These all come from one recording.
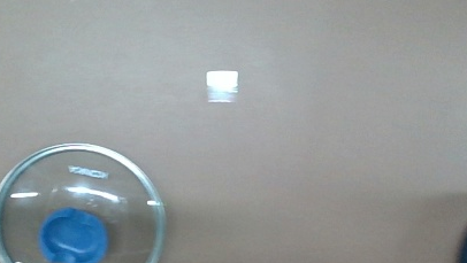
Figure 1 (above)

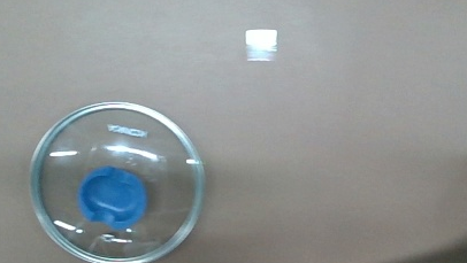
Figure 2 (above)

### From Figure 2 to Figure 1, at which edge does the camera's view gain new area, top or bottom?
top

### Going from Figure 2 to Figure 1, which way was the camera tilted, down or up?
up

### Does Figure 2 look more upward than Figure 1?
no

